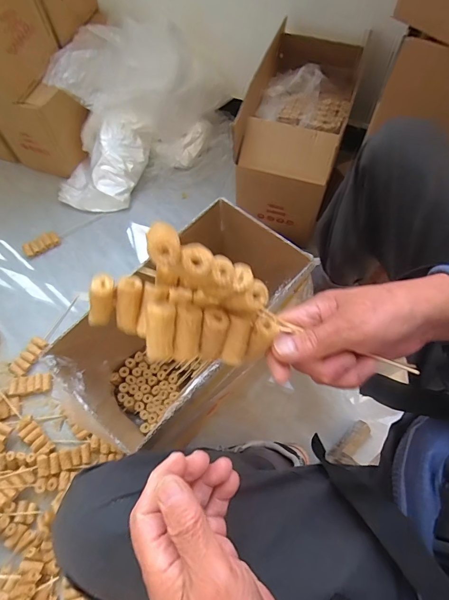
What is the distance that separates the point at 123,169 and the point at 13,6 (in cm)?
36.7

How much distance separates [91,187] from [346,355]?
882 millimetres

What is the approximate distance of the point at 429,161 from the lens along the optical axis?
39.7 centimetres

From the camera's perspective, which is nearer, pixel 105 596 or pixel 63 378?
pixel 105 596

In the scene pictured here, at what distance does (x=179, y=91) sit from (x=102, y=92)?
18.7cm

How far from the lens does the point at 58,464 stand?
72.9 cm

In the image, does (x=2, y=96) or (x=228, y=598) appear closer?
(x=228, y=598)

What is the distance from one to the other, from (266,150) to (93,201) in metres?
0.491

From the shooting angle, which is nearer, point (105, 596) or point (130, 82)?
point (105, 596)

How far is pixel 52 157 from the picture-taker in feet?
3.168

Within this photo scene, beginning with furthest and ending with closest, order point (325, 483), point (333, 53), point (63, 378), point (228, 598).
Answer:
point (333, 53)
point (63, 378)
point (325, 483)
point (228, 598)

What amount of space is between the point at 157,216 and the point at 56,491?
0.662m

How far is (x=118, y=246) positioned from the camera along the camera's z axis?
0.933m

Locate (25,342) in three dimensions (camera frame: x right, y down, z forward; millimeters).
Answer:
(-463, 98, 858)

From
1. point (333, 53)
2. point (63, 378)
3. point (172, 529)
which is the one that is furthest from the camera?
point (333, 53)

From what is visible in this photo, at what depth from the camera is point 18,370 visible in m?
0.818

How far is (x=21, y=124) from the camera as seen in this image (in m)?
0.911

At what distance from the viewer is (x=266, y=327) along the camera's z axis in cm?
27.3

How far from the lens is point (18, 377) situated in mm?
810

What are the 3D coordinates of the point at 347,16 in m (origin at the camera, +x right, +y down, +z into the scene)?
(0.295, -0.677, 0.885)

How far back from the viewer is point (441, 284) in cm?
28.5

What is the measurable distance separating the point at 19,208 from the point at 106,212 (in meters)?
0.232

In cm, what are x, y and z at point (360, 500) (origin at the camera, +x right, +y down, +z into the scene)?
(12.8, 18.9, 34.7)
